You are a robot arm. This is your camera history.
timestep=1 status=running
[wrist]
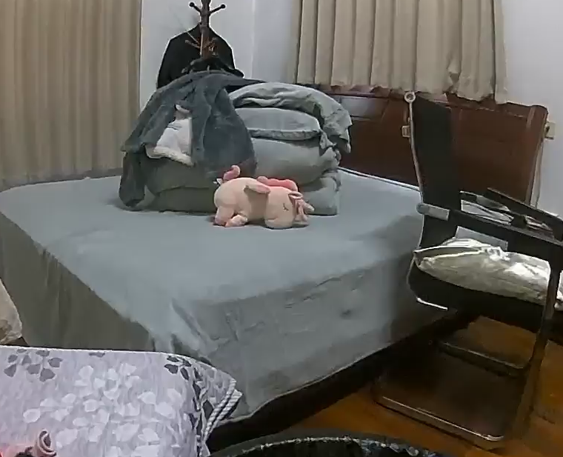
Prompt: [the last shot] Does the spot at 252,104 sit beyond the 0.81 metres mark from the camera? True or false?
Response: True.

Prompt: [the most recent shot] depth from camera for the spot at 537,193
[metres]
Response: About 2.12 metres.

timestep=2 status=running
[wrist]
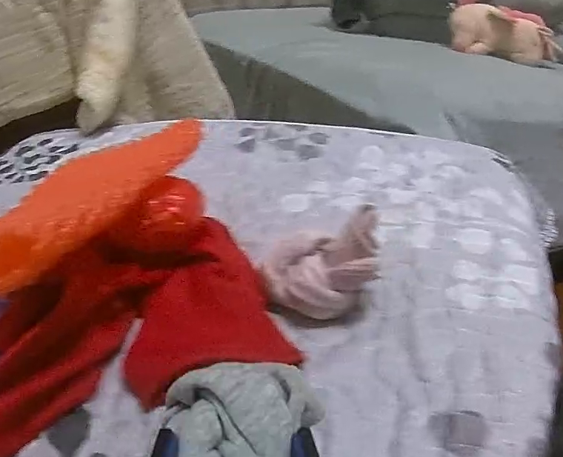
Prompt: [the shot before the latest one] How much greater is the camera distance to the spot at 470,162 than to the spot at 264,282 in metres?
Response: I'd say 1.29 metres.

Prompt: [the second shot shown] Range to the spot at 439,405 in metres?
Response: It's about 0.17 metres away.

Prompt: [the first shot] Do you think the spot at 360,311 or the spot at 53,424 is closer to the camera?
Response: That's the spot at 53,424.

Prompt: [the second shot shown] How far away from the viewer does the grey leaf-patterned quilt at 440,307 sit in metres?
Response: 0.22 metres from the camera.

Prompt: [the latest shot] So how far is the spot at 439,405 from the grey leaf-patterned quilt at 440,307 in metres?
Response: ~0.06 metres

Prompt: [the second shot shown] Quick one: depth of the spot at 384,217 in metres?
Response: 0.29 metres from the camera.

